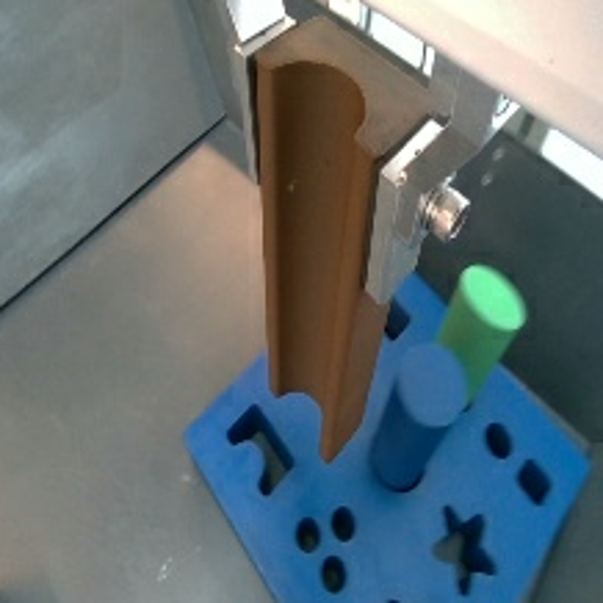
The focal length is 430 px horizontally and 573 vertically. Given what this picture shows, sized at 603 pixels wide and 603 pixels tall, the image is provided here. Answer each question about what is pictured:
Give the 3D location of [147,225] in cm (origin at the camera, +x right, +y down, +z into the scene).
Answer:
(-17.2, -6.4, 48.4)

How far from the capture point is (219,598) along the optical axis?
1.107 feet

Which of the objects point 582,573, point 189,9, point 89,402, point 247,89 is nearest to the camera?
point 247,89

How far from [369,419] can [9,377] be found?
1.100 feet

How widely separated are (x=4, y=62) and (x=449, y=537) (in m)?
0.535

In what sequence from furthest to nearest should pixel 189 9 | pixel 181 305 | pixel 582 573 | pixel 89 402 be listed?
pixel 189 9 → pixel 181 305 → pixel 89 402 → pixel 582 573

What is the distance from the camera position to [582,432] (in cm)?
39.2

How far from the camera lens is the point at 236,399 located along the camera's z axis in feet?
1.153

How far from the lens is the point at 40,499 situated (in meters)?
0.364

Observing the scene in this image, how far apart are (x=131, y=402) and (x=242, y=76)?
1.064ft

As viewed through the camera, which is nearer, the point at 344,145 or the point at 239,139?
the point at 344,145

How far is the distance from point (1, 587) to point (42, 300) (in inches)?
7.89

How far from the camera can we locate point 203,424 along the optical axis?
0.342 meters

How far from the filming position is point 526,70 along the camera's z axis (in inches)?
2.70

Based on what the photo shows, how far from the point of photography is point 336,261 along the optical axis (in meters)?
0.161

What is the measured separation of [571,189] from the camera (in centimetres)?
32.1

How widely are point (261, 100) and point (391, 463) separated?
0.729 feet

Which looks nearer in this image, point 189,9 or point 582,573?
point 582,573

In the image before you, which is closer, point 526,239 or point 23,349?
point 526,239

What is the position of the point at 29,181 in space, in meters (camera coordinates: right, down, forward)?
(-0.279, -0.093, 0.441)

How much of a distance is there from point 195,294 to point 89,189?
0.493ft

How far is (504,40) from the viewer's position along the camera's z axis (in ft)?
0.227

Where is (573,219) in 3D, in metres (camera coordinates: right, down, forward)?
(0.211, -0.047, 0.328)
